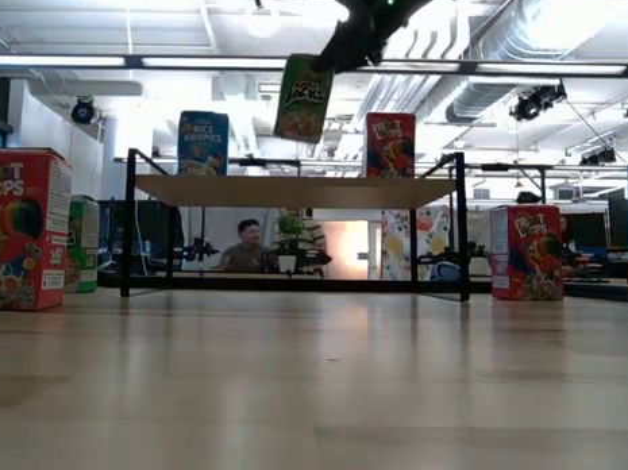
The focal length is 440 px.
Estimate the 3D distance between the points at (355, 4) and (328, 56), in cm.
8.9
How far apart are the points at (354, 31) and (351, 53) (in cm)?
2.9
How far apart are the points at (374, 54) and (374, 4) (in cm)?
12.0
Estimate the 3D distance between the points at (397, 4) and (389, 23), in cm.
2.5
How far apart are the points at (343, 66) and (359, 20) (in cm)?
12.2
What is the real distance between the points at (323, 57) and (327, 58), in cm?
0.7
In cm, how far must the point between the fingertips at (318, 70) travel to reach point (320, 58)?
2.9
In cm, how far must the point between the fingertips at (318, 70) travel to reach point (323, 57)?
3.2
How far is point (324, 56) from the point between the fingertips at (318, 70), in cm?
3.4
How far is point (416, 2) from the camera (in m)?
0.60
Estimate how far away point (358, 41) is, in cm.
59.3
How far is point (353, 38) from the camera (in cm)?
59.5
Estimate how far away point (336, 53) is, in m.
0.62
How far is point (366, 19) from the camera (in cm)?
54.9
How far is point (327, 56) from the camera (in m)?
0.63
